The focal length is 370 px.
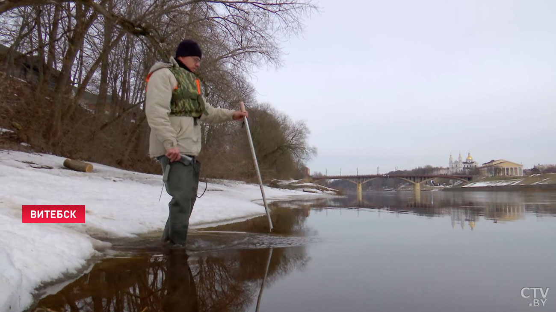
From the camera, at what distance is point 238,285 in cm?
257

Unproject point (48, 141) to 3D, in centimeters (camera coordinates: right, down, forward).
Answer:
(-927, -59, 1499)

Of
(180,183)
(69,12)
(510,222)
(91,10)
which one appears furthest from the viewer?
(91,10)

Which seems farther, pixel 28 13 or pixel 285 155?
pixel 285 155

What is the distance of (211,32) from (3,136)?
8230mm

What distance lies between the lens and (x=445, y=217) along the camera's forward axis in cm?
734

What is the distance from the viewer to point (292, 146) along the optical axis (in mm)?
43719

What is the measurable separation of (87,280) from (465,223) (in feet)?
18.8

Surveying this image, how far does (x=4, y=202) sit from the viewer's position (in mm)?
4527

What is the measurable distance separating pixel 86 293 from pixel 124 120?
58.6 feet

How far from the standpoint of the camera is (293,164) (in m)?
44.2

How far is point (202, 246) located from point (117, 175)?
9512mm

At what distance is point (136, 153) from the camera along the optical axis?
19812 millimetres

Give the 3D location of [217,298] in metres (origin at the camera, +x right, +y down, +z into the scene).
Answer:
(-0.37, 0.88, 2.29)

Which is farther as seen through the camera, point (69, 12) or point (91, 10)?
point (91, 10)

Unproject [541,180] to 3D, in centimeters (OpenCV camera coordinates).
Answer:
(4439, 418, 6259)

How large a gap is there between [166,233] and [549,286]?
325cm

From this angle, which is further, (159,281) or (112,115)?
(112,115)

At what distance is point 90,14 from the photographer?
530 inches

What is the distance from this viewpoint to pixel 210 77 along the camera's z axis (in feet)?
48.6

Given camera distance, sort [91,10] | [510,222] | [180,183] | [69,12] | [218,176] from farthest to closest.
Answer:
1. [218,176]
2. [91,10]
3. [69,12]
4. [510,222]
5. [180,183]

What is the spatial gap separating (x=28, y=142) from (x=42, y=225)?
13111 mm

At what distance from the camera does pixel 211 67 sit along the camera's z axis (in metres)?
14.7
